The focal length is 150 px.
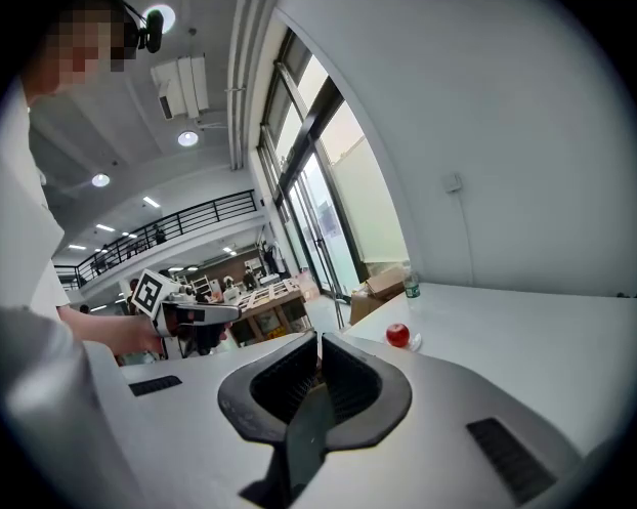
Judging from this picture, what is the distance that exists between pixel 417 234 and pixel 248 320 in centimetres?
118.0

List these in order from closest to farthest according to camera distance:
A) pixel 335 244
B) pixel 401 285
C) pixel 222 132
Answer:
pixel 401 285
pixel 335 244
pixel 222 132

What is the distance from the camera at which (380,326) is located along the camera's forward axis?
599mm

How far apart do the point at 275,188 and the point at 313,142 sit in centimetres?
209.7

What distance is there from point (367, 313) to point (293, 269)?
300.5 centimetres

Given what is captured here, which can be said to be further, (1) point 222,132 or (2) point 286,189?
(1) point 222,132

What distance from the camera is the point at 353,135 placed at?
1.322 meters

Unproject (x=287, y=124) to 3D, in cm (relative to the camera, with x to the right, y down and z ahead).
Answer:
(-55.7, -230.5, 225.5)

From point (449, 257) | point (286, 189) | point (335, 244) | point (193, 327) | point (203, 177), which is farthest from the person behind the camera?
point (203, 177)

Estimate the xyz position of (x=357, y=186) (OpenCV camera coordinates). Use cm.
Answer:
(40.8, -70.4, 151.2)

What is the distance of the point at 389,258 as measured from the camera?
4.795ft

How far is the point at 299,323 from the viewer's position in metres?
1.095

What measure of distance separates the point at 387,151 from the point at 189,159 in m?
5.955

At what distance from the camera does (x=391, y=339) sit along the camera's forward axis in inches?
17.19

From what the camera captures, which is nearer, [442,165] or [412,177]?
[442,165]

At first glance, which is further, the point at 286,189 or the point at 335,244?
the point at 286,189

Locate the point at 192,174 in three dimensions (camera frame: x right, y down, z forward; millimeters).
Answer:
(-3997, -2536, 3800)

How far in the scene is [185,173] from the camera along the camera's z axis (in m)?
3.705

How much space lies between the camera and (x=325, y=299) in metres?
3.048

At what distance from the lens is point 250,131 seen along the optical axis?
327.8 cm

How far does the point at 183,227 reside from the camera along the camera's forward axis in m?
3.696

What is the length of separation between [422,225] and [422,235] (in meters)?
0.054

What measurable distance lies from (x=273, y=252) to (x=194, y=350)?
3761mm
